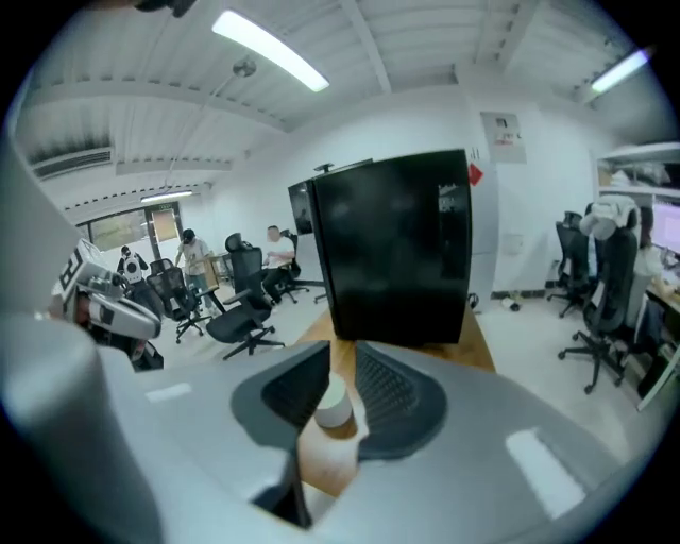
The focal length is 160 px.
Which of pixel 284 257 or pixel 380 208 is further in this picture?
pixel 284 257

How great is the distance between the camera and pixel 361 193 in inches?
13.22

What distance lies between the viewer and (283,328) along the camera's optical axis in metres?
1.779

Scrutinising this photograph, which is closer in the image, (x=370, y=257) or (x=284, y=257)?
(x=370, y=257)

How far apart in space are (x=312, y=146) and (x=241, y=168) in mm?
1820

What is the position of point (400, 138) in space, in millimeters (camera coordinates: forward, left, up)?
(1506, -673, 1488)

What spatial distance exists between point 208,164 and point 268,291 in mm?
2955

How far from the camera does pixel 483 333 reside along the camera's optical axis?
1147mm

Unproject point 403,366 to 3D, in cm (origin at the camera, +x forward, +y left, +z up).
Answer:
(7.6, -3.3, -5.4)

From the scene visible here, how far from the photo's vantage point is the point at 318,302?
2.281 meters

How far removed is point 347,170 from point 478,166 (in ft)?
4.823

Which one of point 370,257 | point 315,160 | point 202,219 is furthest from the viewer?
point 202,219

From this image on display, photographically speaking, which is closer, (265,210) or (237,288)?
(237,288)

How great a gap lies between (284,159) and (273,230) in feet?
3.825

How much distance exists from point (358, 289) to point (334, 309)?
114 mm

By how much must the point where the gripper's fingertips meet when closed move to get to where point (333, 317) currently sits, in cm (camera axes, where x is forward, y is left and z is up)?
(38.9, 2.1, -10.7)

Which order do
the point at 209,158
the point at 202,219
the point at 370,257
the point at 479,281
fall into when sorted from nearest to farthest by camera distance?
the point at 370,257
the point at 479,281
the point at 209,158
the point at 202,219

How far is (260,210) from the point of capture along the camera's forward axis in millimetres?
2705

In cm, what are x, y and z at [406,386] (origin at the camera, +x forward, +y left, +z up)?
(6.6, -3.2, -6.0)

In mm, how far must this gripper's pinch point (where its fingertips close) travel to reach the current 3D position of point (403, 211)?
300

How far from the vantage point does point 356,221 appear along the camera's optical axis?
1.191ft

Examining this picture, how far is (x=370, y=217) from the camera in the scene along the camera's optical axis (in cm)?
34.7

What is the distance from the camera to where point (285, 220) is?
252.5 cm

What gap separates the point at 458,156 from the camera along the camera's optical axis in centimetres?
23.3

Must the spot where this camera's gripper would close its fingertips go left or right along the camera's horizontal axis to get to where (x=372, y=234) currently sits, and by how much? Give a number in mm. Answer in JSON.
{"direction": "right", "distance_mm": 77}

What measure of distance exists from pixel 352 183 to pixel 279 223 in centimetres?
256.5

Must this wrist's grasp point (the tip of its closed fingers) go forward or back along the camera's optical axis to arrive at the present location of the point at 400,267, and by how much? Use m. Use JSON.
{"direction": "forward", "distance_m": 0.251}
